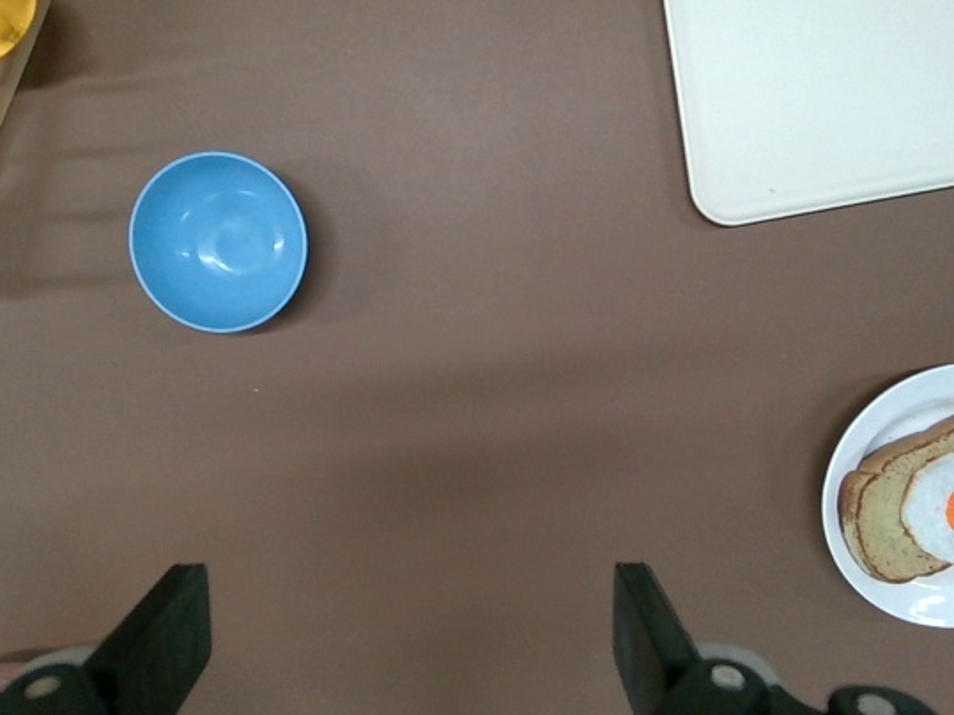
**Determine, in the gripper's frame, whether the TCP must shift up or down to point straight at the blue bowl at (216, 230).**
Up.

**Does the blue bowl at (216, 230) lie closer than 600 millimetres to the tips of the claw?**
Yes.

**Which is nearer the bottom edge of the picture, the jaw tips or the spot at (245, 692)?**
The spot at (245, 692).

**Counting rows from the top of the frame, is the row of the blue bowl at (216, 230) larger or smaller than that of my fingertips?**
Smaller.

